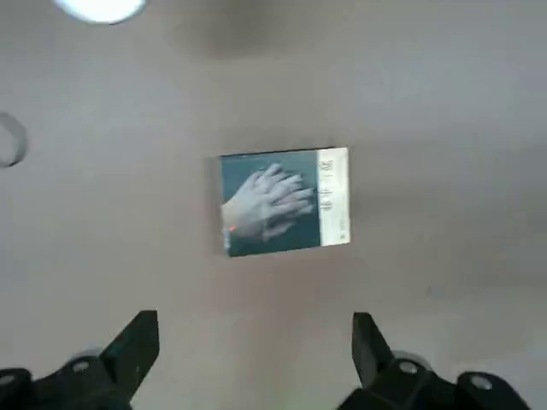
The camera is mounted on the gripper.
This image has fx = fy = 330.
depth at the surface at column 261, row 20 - 19 inches
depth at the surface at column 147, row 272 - 22 inches
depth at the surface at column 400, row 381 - 4 inches
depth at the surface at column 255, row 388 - 25 inches
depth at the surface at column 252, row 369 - 24 inches
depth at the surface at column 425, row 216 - 24 inches
